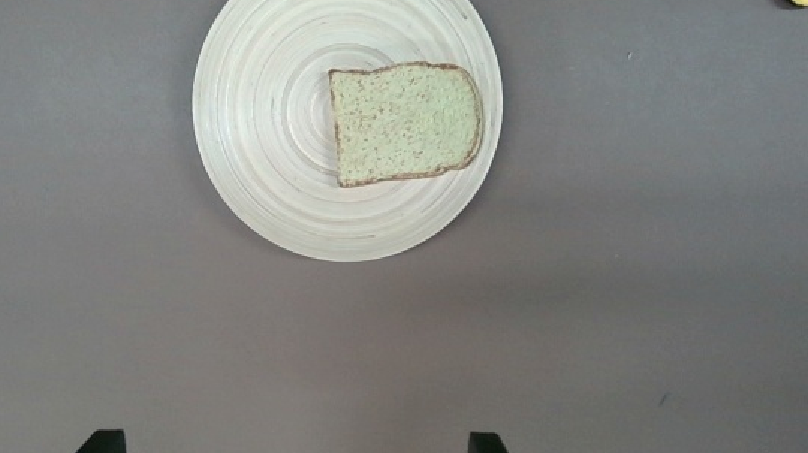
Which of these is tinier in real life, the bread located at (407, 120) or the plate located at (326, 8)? bread
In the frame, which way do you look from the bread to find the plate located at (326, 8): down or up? up
